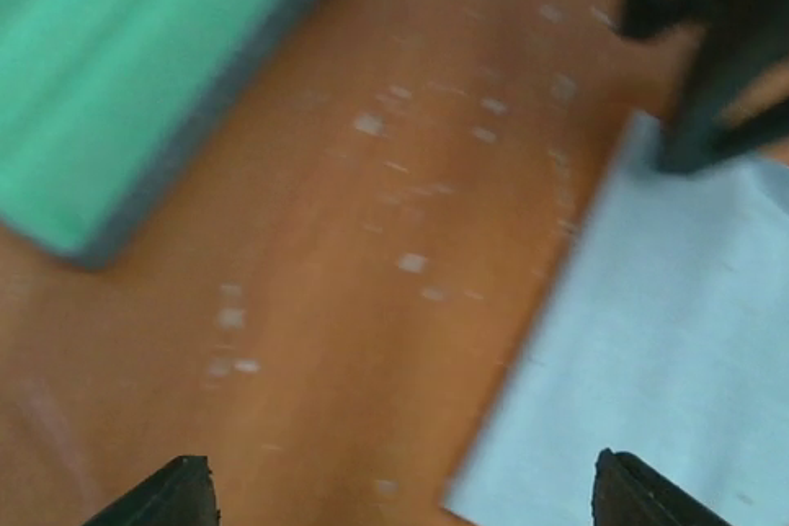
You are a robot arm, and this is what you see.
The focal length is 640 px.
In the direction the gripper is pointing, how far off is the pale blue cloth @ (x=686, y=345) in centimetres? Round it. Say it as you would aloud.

Eight centimetres

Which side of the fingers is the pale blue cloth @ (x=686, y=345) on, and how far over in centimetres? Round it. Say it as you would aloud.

Right eight centimetres

